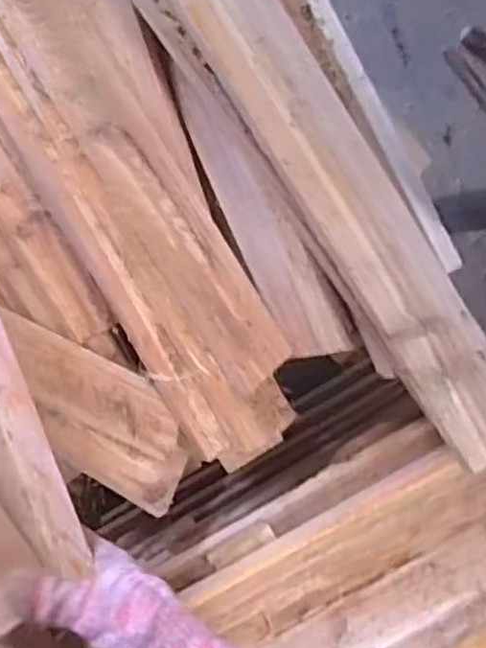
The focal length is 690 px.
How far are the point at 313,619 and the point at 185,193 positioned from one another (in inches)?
14.93

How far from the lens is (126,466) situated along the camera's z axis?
0.596m

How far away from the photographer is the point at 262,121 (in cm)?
51.7

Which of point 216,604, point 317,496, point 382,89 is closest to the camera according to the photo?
point 216,604

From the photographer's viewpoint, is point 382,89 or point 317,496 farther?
point 382,89

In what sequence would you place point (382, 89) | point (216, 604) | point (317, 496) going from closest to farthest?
point (216, 604), point (317, 496), point (382, 89)

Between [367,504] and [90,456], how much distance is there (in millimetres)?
244

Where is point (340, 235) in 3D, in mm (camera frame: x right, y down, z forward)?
(68, -67, 537)

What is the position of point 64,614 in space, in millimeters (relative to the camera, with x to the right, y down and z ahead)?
(-106, 171, 397)

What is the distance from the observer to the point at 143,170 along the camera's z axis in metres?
0.566

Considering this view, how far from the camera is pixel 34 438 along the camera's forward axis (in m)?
0.454

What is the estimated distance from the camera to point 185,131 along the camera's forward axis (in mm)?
605

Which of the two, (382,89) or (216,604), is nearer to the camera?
(216,604)

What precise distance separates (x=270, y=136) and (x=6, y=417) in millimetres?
280

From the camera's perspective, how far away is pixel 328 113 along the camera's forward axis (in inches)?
20.68

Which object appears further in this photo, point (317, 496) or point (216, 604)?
point (317, 496)

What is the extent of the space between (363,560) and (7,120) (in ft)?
1.588

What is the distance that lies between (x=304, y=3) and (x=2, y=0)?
24.8 cm

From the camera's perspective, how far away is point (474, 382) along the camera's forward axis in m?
0.572

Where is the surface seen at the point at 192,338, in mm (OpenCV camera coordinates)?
(-47, 12, 592)

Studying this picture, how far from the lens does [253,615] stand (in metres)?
0.596

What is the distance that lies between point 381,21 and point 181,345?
79.2cm

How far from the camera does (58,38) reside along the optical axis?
0.535 metres
